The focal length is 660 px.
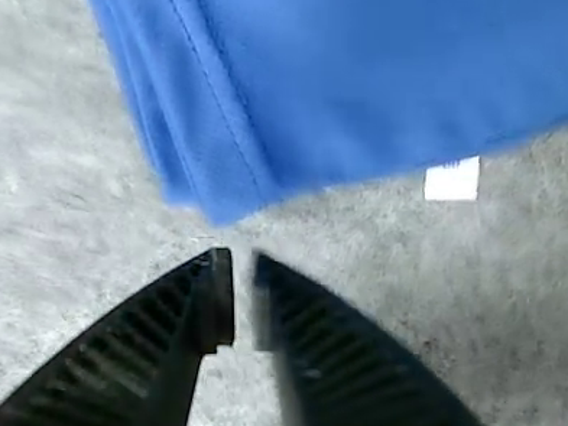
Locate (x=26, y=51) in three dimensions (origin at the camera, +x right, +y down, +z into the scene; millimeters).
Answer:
(-68, -43, 169)

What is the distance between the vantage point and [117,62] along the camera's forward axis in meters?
0.17

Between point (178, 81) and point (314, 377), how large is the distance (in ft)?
0.32

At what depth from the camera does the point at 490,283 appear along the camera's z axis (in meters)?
0.20

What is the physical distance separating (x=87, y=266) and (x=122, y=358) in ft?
0.34

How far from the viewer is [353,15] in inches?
6.46

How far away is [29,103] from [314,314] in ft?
0.35

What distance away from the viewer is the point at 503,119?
0.17 meters

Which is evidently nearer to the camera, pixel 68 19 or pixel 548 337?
pixel 68 19

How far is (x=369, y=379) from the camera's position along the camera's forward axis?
0.10 metres

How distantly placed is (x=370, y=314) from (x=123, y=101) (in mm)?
96

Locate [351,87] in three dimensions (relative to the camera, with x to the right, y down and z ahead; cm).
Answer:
(1.8, -3.3, 17.1)

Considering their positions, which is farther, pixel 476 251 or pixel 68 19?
pixel 476 251

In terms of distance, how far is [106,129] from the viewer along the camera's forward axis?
178 millimetres

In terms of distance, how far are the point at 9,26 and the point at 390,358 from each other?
0.13 meters

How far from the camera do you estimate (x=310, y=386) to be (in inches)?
3.70

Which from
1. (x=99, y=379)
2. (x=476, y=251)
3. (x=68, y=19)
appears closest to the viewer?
(x=99, y=379)

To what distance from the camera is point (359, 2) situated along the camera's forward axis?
0.16m

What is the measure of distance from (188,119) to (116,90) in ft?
0.07

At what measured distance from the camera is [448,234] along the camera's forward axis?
191mm

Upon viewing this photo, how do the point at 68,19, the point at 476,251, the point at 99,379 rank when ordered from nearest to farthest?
the point at 99,379 → the point at 68,19 → the point at 476,251

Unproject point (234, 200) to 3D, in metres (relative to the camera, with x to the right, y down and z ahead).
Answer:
(-0.014, -0.004, 0.181)

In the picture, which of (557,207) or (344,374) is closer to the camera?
(344,374)
